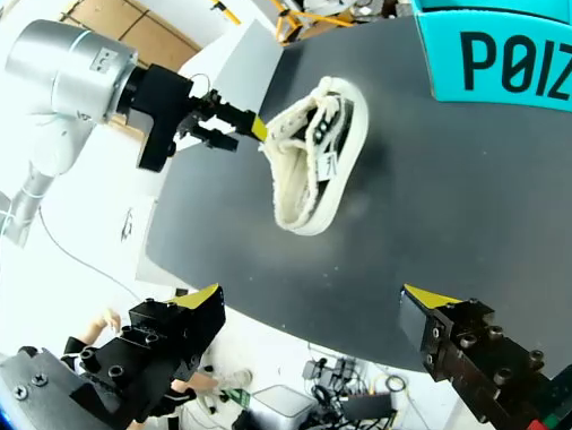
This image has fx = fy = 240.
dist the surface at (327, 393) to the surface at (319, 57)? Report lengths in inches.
Roughly 46.7 in in a straight line.

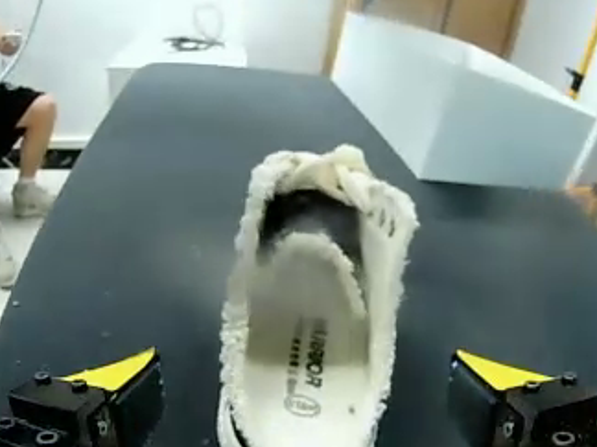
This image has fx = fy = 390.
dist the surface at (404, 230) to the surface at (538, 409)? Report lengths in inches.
Roughly 5.1 in in a straight line.

